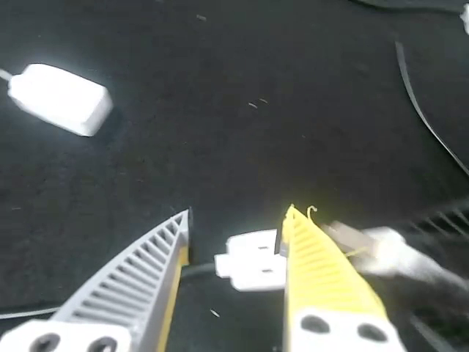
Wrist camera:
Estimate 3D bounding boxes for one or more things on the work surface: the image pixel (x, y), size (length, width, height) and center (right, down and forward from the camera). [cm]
- white plastic connector: [250, 262], [3.4, 3.0, 1.9], [0.7, 4.7, 18.0] cm
- white plastic connector: [80, 105], [6.6, 3.1, 2.0], [-11.1, -4.8, 20.7] cm

